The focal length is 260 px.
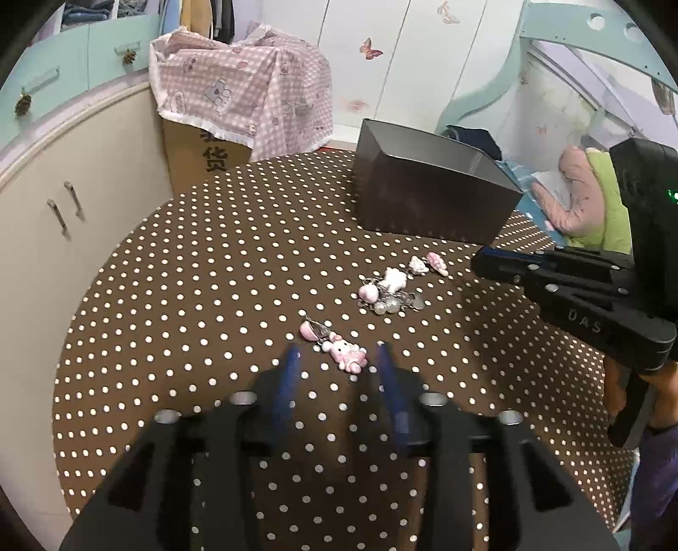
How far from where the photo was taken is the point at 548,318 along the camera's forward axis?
0.328ft

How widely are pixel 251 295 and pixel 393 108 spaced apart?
1520 millimetres

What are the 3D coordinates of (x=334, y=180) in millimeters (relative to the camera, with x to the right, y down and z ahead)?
(-5, -106, 254)

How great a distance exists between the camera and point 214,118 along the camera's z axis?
0.60m

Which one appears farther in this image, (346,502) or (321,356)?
(321,356)

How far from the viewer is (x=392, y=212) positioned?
0.20 metres

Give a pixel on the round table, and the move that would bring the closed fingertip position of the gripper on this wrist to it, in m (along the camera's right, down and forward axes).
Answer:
(191, 297), offset (-0.092, -0.027, 0.013)

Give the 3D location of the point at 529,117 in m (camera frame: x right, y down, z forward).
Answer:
(1.210, -1.070, 1.089)

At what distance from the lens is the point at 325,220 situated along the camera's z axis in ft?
0.69

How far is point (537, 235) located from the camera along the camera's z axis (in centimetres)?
28.5

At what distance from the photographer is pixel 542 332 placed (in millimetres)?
176

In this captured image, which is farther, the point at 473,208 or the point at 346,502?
the point at 473,208

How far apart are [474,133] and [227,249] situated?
1.49 meters

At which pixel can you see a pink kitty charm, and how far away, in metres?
[348, 354], 0.137 metres

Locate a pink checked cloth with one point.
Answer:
(242, 98)

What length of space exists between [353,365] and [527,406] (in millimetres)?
128

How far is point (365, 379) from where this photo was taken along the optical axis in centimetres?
13.3

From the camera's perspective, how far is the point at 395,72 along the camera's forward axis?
1.05 meters

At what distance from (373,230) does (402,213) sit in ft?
0.09

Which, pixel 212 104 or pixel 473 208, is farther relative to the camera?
pixel 212 104
